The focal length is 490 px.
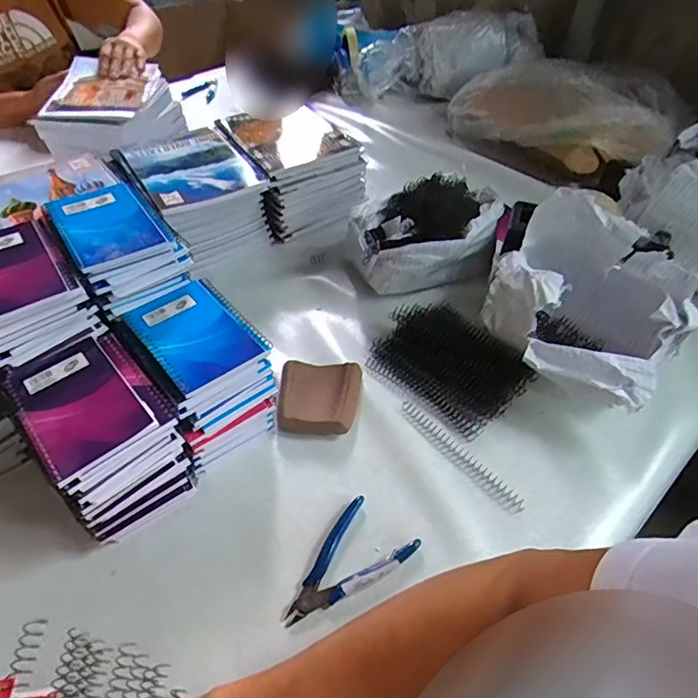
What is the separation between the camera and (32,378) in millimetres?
421

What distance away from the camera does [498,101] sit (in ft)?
3.17

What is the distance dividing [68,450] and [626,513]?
1.630ft

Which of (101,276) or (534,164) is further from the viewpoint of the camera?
(534,164)

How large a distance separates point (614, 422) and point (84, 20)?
4.365 ft

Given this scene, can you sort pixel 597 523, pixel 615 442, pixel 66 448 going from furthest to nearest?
pixel 615 442 > pixel 597 523 > pixel 66 448

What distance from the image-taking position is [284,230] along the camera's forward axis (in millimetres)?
734

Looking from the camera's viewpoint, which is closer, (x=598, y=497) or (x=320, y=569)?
(x=320, y=569)

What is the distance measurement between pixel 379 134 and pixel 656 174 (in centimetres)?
52.1

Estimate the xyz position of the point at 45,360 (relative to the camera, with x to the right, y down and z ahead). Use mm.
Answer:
(-274, 10, 443)

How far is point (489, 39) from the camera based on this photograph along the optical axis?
42.71 inches

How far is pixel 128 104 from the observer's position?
838 mm

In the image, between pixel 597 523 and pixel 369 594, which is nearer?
pixel 369 594

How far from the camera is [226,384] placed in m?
0.45

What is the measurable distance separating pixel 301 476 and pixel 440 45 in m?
1.01

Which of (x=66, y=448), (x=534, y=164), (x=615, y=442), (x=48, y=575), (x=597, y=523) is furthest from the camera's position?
(x=534, y=164)

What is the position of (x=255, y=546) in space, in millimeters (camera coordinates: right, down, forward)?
(-84, 177, 440)

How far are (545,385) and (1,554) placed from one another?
56.5 centimetres

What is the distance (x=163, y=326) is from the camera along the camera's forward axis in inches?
18.52

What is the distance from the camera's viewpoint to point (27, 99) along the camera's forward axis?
41.34 inches

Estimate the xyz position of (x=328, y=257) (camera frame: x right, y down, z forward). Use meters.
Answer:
(-0.029, -0.133, 0.710)

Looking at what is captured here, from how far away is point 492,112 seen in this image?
1.00 m

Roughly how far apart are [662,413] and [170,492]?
1.733 feet
